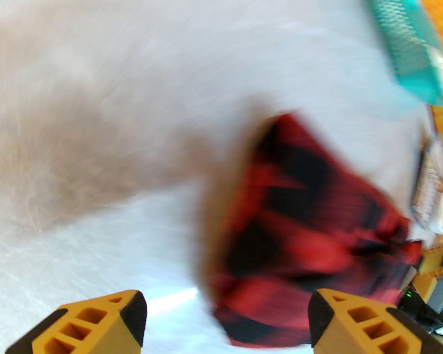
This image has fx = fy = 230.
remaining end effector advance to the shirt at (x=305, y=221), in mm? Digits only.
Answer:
50
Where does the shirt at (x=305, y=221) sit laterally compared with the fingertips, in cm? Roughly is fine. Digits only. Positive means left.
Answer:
-6
